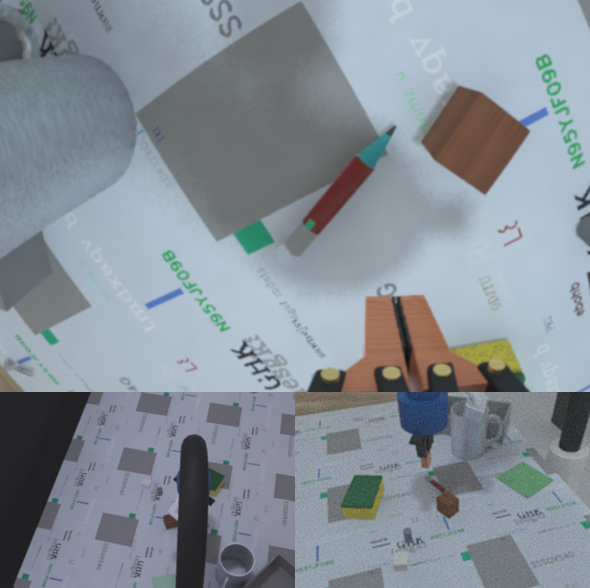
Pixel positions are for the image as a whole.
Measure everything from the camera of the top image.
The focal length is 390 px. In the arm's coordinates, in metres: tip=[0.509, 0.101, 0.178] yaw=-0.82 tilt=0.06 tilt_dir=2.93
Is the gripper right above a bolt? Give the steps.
Bolt: at (11, 364)
Going straight down, the gripper lands at: (381, 220)
Offset right in the picture ~ -0.367 m
Offset up in the picture ~ -0.187 m
Picture right, in the arm's axes = (cos(yaw), sin(yaw)) = (cos(-0.82), sin(-0.82)) = (0.682, -0.731)
Picture up, in the arm's axes = (-sin(yaw), cos(yaw)) = (0.731, 0.682)
Move = offset right * picture right + offset up * picture up = -0.367 * (0.682, -0.731) + (-0.187) * (0.731, 0.682) = (-0.387, 0.141) m
Target = tip + move = (0.509, 0.101) + (-0.387, 0.141) = (0.122, 0.242) m
Distance to move = sqrt((-0.387)**2 + 0.141**2) = 0.412 m
Lined up (within 0.02 m)? 0.412 >= 0.02, so no
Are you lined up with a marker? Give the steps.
Marker: at (333, 200)
Going straight down, the gripper lands at: (381, 220)
Offset right in the picture ~ -0.025 m
Offset up in the picture ~ 0.015 m
Picture right, in the arm's axes = (cos(yaw), sin(yaw)) = (cos(-0.82), sin(-0.82)) = (0.682, -0.731)
Picture up, in the arm's axes = (-sin(yaw), cos(yaw)) = (0.731, 0.682)
Move = offset right * picture right + offset up * picture up = -0.025 * (0.682, -0.731) + 0.015 * (0.731, 0.682) = (-0.006, 0.029) m
Target = tip + move = (0.509, 0.101) + (-0.006, 0.029) = (0.503, 0.130) m
Distance to move = sqrt((-0.006)**2 + 0.029**2) = 0.030 m
Lined up (within 0.02 m)? 0.030 >= 0.02, so no
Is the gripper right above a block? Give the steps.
Block: at (473, 138)
Going straight down, the gripper lands at: (381, 220)
Offset right in the picture ~ 0.034 m
Offset up in the picture ~ 0.053 m
Picture right, in the arm's axes = (cos(yaw), sin(yaw)) = (cos(-0.82), sin(-0.82)) = (0.682, -0.731)
Picture up, in the arm's axes = (-sin(yaw), cos(yaw)) = (0.731, 0.682)
Move = offset right * picture right + offset up * picture up = 0.034 * (0.682, -0.731) + 0.053 * (0.731, 0.682) = (0.062, 0.011) m
Target = tip + move = (0.509, 0.101) + (0.062, 0.011) = (0.571, 0.112) m
Distance to move = sqrt(0.062**2 + 0.011**2) = 0.063 m
Lined up (within 0.02 m)? 0.063 >= 0.02, so no
